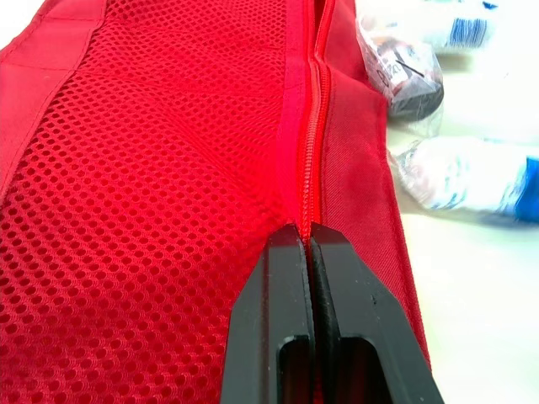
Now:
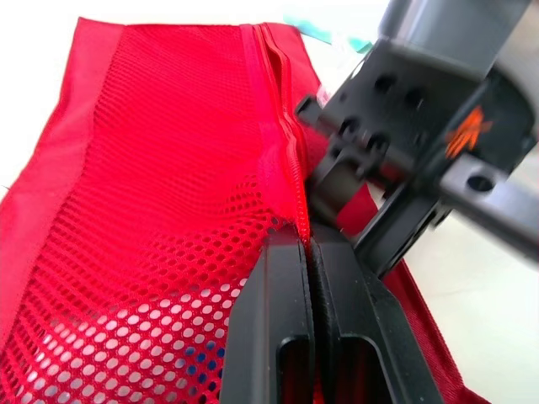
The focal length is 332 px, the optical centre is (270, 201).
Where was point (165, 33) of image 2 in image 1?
out of view
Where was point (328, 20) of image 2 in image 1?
out of view
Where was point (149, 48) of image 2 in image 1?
out of view
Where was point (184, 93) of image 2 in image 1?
out of view
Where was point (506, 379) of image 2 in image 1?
[465, 303]
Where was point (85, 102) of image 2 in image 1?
out of view
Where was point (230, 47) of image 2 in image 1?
out of view
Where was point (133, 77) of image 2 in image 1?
out of view
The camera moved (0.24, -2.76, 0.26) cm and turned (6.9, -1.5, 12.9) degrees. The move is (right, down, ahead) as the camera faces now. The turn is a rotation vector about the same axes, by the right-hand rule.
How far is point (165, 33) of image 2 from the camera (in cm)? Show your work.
Same point in image 1: out of view, so can't triangulate
Estimated depth ≈ 23.8 cm
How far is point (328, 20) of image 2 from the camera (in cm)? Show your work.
Same point in image 1: out of view, so can't triangulate
Estimated depth ≈ 26.4 cm
